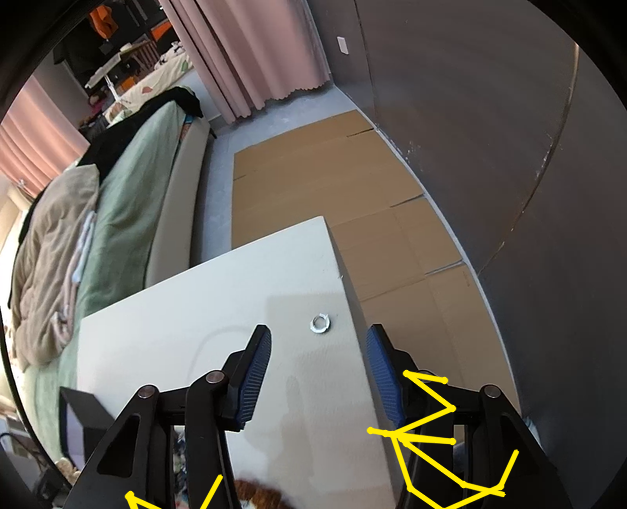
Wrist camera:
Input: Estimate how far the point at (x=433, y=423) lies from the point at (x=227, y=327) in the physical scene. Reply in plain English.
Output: Estimated: 16.3 centimetres.
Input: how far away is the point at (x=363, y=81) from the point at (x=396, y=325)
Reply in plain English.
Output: I'd say 95.1 centimetres.
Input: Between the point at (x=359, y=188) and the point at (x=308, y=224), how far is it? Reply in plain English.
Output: They're about 64.8 centimetres apart.
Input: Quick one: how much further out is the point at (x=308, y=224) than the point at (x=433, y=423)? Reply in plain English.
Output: The point at (x=308, y=224) is farther by 14.4 centimetres.
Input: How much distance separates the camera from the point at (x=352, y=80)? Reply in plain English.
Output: 88.5 centimetres or so.
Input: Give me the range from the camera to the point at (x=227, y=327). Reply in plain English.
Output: 17.9 centimetres from the camera.
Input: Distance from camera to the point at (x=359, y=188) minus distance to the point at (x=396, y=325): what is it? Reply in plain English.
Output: It's 22.2 centimetres deeper.
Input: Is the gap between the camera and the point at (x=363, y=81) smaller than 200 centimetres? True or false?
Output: True.
